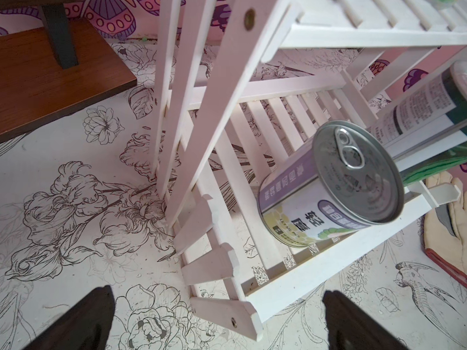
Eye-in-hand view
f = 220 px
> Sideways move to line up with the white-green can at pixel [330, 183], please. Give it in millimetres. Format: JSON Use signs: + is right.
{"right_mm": 71}
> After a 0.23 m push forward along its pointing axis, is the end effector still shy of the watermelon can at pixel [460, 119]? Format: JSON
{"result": false}
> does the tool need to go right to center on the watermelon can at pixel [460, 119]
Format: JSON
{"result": true}
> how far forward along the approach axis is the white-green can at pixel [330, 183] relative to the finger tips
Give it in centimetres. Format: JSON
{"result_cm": 6.2}
